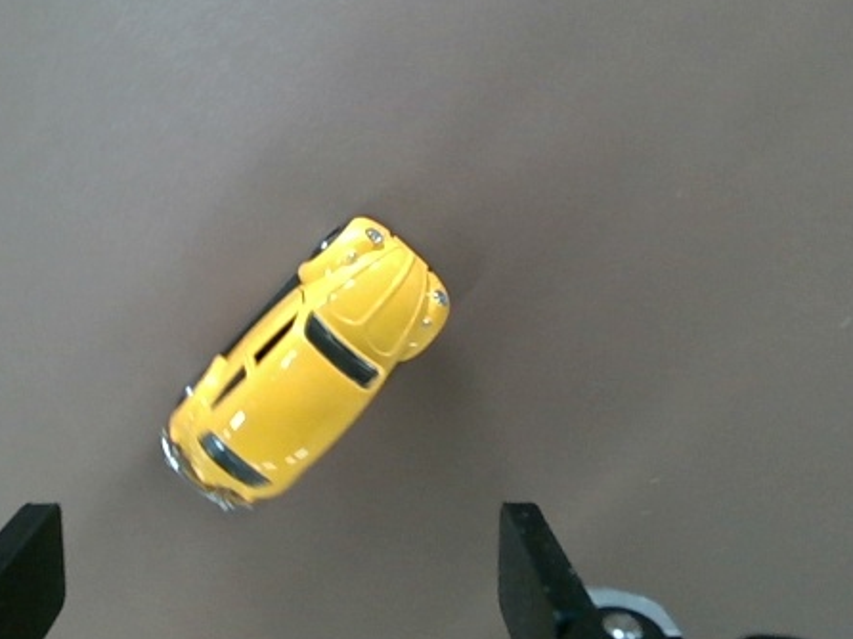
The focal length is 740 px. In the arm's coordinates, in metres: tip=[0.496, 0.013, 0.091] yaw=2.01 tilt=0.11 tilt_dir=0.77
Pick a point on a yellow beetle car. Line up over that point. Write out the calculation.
Yellow beetle car: pixel (364, 305)
Going straight down, the gripper lands at: (288, 395)
Offset right in the picture ≈ 0.024 m
Offset up in the picture ≈ 0.026 m
Picture right, in the arm's axes = (cos(yaw), sin(yaw)) = (cos(2.01), sin(2.01)) = (-0.425, 0.905)
Picture up, in the arm's axes = (-sin(yaw), cos(yaw)) = (-0.905, -0.425)
Move = offset right × picture right + offset up × picture up = 0.024 × (-0.425, 0.905) + 0.026 × (-0.905, -0.425) = (-0.034, 0.011) m
Target = tip + move = (0.496, 0.013) + (-0.034, 0.011) = (0.462, 0.024) m
Distance to move = √((-0.034)² + 0.011²) = 0.036 m
Lined up before moving (within 0.02 m)? 0.036 ≥ 0.02, so no
